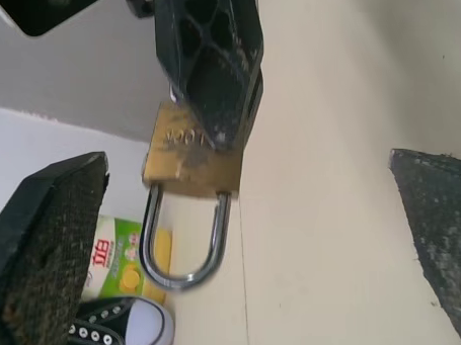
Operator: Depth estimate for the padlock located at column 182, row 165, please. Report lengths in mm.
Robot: around 94 millimetres
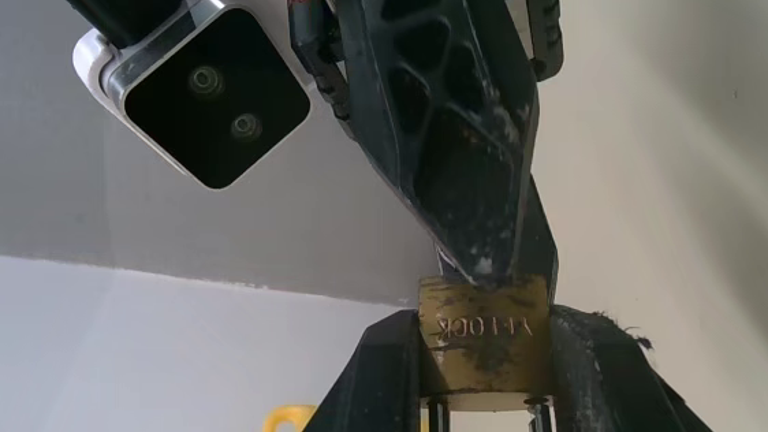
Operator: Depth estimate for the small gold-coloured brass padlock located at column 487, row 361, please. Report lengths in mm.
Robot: around 89 millimetres
